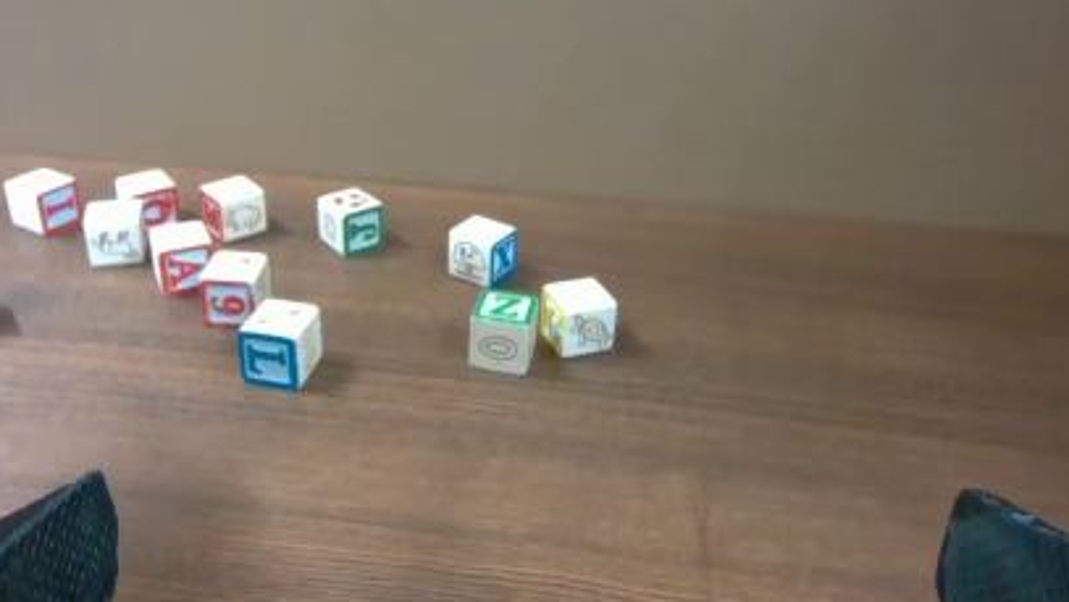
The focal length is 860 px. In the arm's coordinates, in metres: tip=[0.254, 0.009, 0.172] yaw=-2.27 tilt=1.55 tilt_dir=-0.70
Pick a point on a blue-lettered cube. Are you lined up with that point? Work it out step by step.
Blue-lettered cube: pixel (481, 237)
Going straight down, the gripper lands: below the image
Gap right in the image ~ -0.019 m
Gap up in the image ~ 0.384 m
Image right, in the arm's axes = (cos(yaw), sin(yaw)) = (cos(-2.27), sin(-2.27)) = (-0.644, -0.765)
Image up, in the arm's axes = (-sin(yaw), cos(yaw)) = (0.765, -0.644)
Move = gap right * image right + gap up * image up = -0.019 * (-0.644, -0.765) + 0.384 * (0.765, -0.644) = (0.306, -0.233) m
New position = tip + move = (0.254, 0.009) + (0.306, -0.233) = (0.560, -0.224) m
Length of the move = sqrt(0.306**2 + (-0.233)**2) = 0.385 m
Lined up (within 0.02 m)? 0.385 >= 0.02, so no
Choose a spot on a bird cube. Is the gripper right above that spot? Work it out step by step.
Bird cube: pixel (279, 343)
Going straight down, the gripper lands: below the image
Gap right in the image ~ -0.109 m
Gap up in the image ~ 0.268 m
Image right, in the arm's axes = (cos(yaw), sin(yaw)) = (cos(-2.27), sin(-2.27)) = (-0.644, -0.765)
Image up, in the arm's axes = (-sin(yaw), cos(yaw)) = (0.765, -0.644)
Move = gap right * image right + gap up * image up = -0.109 * (-0.644, -0.765) + 0.268 * (0.765, -0.644) = (0.275, -0.089) m
New position = tip + move = (0.254, 0.009) + (0.275, -0.089) = (0.529, -0.080) m
Length of the move = sqrt(0.275**2 + (-0.089)**2) = 0.289 m
Lined up (within 0.02 m)? 0.289 >= 0.02, so no
